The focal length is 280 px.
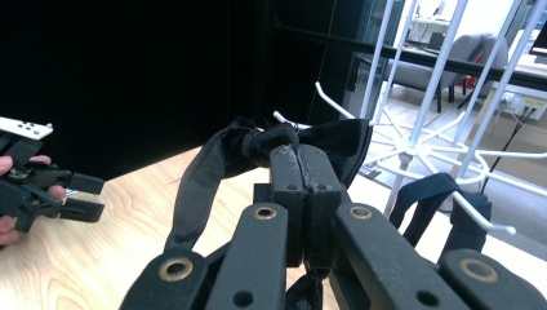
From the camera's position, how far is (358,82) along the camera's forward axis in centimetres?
154.4

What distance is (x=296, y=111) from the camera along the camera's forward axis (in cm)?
149.1

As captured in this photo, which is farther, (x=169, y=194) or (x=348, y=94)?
(x=348, y=94)

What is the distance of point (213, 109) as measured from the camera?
4.626ft

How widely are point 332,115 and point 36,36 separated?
1.264 m

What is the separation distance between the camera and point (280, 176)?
86 millimetres

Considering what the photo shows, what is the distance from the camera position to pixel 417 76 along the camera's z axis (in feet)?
8.909

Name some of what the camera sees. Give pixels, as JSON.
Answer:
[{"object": "strap", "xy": [194, 199]}]

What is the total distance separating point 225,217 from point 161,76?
91.5cm

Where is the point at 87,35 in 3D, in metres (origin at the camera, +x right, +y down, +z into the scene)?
(-0.592, -0.380, 0.888)

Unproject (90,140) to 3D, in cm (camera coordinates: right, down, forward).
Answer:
(-66.7, -5.3, 102.3)

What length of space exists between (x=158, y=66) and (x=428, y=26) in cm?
475.6

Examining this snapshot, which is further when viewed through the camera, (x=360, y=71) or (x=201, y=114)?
(x=360, y=71)

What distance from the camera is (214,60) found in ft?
4.264

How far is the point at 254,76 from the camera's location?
1499mm

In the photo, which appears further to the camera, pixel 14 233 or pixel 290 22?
pixel 290 22

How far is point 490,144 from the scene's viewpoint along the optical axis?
4.008 ft

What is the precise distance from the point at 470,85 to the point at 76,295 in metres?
4.068
